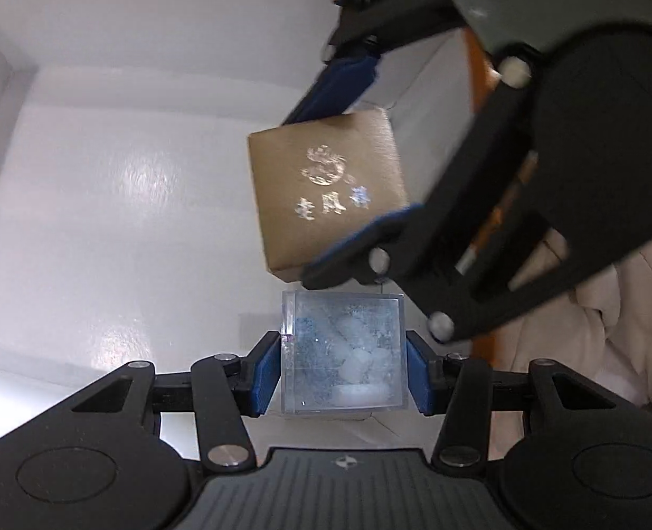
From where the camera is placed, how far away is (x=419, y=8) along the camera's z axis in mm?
92

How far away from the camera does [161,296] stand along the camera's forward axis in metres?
0.202

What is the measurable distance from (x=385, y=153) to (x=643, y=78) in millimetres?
108

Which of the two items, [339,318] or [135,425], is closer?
[135,425]

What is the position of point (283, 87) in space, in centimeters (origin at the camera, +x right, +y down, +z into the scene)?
(-2.7, -10.7, 22.5)

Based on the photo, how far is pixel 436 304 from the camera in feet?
0.282

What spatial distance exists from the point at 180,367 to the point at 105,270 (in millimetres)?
68

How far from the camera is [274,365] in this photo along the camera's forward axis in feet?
0.405

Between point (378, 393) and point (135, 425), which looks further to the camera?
point (378, 393)

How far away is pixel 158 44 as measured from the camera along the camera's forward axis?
18.5cm

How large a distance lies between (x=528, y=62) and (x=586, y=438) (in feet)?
0.231

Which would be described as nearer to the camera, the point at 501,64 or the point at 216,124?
the point at 501,64

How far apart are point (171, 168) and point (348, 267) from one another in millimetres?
142

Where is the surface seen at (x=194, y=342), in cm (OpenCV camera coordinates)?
(-7.1, 4.2, 20.4)

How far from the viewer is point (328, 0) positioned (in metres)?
0.165

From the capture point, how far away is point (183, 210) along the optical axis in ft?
0.679

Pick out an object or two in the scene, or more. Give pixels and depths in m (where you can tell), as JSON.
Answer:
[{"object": "clear plastic cube", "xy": [342, 353]}, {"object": "gold box", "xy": [324, 189], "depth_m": 0.137}]

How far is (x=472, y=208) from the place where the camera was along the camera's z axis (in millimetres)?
77
